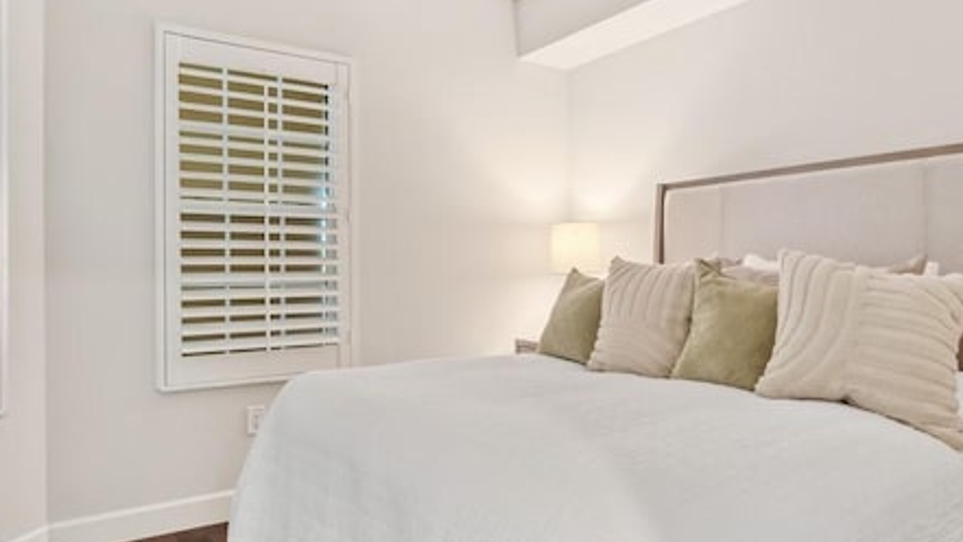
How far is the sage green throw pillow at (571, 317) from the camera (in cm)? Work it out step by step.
Edges: (591, 276), (560, 359)
Real span ≈ 33.7 cm
Span in the image = √((591 − 560)² + (359 − 276)²) = 89 px
Focal length ≈ 660 px
Distance = focal length × real span ÷ span in the image = 660 × 33.7 ÷ 89 = 249.9 cm
